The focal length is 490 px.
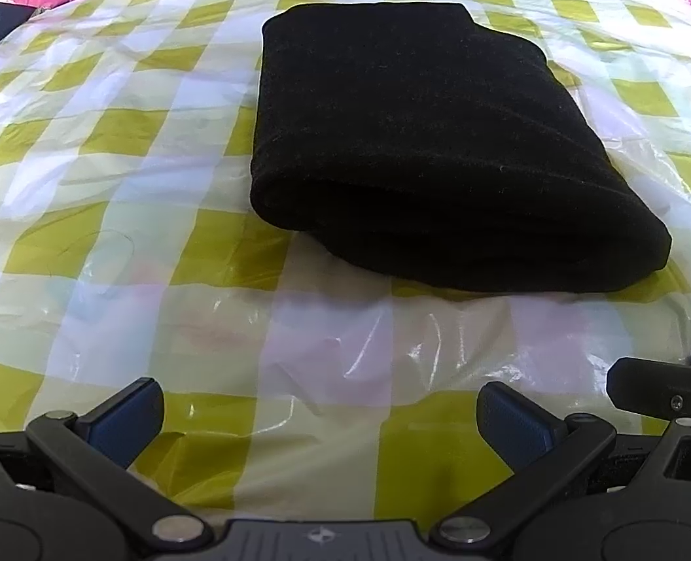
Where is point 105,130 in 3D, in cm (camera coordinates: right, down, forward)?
(-17.8, -11.2, 32.1)

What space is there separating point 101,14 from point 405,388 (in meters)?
0.616

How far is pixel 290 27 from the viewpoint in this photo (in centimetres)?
29.0

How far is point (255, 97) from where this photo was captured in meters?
0.345

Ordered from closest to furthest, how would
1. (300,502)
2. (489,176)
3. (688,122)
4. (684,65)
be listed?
(300,502) < (489,176) < (688,122) < (684,65)

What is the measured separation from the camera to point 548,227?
0.204m

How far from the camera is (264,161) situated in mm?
201

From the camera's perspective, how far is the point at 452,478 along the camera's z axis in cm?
17.3

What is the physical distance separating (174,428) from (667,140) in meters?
0.407

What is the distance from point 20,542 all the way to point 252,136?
0.979 feet

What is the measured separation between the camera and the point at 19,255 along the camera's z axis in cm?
24.4

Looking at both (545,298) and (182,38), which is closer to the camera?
(545,298)

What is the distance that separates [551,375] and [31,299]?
0.259 metres

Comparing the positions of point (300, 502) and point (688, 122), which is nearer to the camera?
point (300, 502)

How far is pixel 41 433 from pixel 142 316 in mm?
146

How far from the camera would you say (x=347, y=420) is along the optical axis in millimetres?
189

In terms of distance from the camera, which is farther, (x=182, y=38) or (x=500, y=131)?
(x=182, y=38)

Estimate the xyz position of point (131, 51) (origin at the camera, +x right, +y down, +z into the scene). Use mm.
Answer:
(-209, -225, 412)

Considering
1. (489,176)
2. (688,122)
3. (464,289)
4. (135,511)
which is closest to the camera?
(135,511)

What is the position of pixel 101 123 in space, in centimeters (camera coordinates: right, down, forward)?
(-18.6, -12.0, 32.7)

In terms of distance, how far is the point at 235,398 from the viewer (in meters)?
0.196

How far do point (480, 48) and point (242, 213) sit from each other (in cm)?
20.3

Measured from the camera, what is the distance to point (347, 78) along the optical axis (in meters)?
0.251
